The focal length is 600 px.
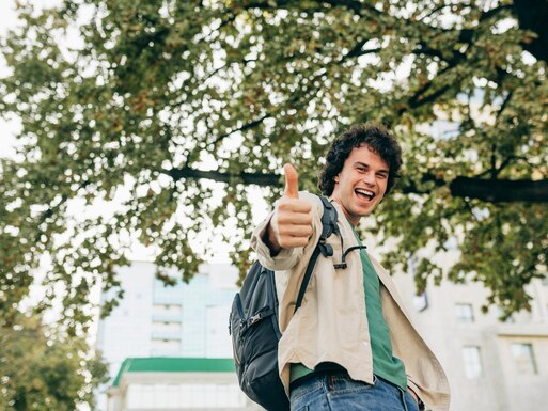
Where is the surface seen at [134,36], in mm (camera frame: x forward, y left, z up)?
(9284, 2169, 2617)

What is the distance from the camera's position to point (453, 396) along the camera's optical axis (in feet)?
125

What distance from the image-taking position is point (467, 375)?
124 ft

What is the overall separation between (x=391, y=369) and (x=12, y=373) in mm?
32803

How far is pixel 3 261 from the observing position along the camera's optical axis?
997 cm

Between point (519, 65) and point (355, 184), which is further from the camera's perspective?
point (519, 65)

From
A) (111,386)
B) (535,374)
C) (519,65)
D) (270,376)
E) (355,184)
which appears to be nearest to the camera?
(270,376)

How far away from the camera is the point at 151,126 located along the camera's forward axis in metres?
10.1

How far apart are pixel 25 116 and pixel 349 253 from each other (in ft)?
30.4

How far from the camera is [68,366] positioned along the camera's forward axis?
32392mm

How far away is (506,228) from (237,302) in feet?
44.4

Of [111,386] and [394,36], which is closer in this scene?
[394,36]

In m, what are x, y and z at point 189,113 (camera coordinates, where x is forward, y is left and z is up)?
(10.52, 1.48, 1.62)

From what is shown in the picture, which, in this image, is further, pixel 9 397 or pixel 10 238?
pixel 9 397

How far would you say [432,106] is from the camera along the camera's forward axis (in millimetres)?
10653

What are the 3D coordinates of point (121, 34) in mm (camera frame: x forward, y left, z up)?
(9240, 2356, 2637)

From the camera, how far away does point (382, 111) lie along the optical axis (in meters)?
8.45

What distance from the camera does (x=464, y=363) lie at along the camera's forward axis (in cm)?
3816

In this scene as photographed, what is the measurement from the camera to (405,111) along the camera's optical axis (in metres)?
9.46

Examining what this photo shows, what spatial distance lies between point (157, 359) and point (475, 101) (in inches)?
1585

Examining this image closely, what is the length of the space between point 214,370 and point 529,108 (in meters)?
58.4

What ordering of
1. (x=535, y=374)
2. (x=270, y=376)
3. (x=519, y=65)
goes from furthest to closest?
(x=535, y=374), (x=519, y=65), (x=270, y=376)

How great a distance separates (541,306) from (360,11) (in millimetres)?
37626
